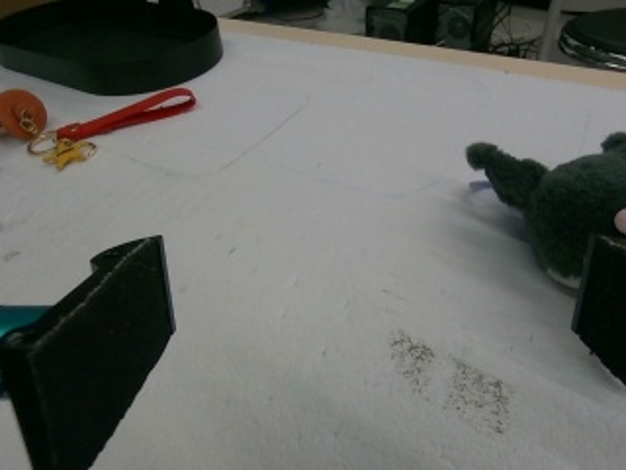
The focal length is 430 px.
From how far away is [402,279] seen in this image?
0.676 feet

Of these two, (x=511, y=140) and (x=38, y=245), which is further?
(x=511, y=140)

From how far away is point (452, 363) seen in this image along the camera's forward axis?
172mm

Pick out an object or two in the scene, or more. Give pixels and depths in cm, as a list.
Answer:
- dark plush toy [587, 200]: 16.4 cm

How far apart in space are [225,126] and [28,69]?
10.35 inches

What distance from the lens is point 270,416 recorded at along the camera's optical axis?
0.163 metres

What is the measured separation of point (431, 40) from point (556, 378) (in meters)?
1.663

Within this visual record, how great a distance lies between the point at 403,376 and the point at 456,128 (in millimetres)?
198

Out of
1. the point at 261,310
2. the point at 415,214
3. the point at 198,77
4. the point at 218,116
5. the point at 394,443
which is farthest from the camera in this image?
the point at 198,77

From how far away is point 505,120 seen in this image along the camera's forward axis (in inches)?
11.90

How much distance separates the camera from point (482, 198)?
0.243 meters

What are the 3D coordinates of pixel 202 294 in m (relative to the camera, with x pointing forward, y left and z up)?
(0.210, 0.054, -0.029)

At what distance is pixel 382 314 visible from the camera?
0.192 m

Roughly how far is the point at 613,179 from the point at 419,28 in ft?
5.058

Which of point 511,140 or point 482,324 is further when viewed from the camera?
point 511,140

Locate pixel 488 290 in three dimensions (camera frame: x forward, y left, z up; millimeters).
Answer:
(196, -82, -26)

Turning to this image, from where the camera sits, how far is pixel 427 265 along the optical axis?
0.692 feet

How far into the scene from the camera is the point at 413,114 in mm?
320
